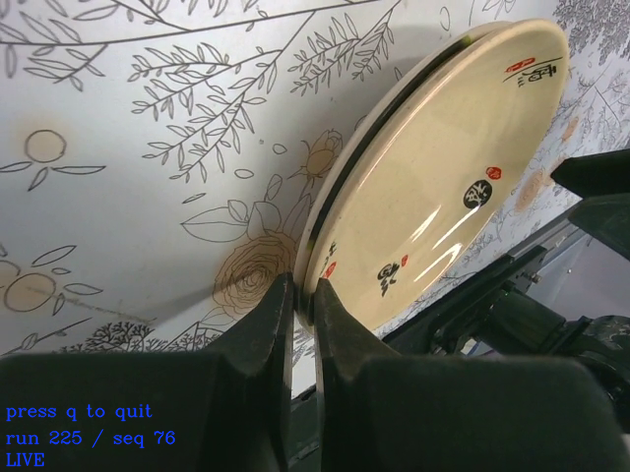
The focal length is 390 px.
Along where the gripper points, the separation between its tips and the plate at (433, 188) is 6.2 cm.
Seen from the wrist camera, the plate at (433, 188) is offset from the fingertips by 6.4 cm right.
